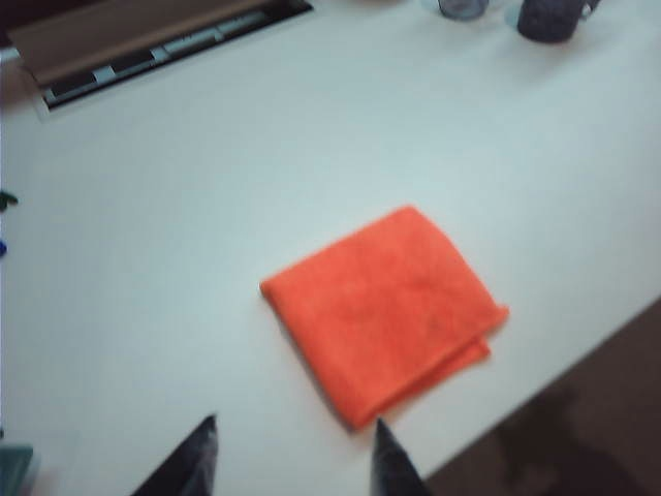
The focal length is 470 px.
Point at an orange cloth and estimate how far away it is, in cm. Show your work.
Pixel: (387, 311)
Edge pixels: (304, 359), (469, 265)
Size in pixels = √((469 - 304)² + (359 - 265)²) = 190 px
Physical size ≈ 15.7 cm
Depth = focal length × physical size / size in pixels = 470 × 15.7 / 190 = 38.8 cm
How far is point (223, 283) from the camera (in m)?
0.418
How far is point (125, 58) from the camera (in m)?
0.620
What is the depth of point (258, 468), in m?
0.332
